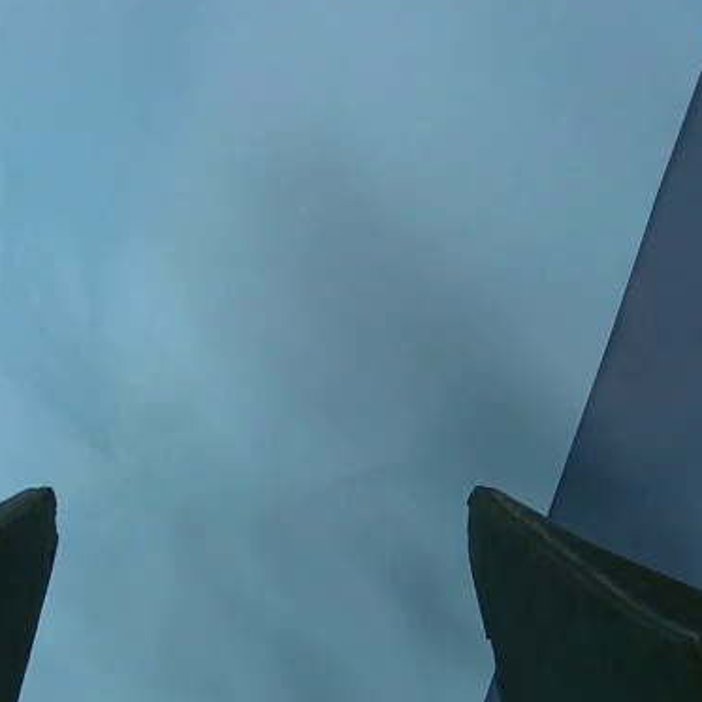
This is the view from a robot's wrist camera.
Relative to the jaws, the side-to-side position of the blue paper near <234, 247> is 1 centimetre to the left.
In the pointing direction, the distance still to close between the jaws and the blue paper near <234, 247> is 10 centimetres.
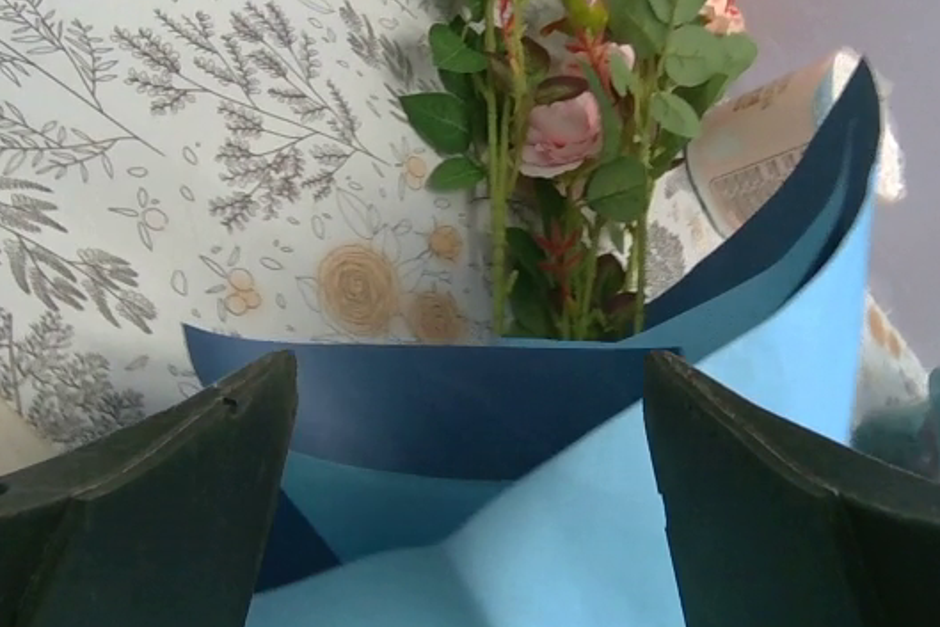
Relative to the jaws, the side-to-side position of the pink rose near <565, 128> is 5 centimetres to the right.
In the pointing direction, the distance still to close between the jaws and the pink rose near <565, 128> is 20 centimetres.
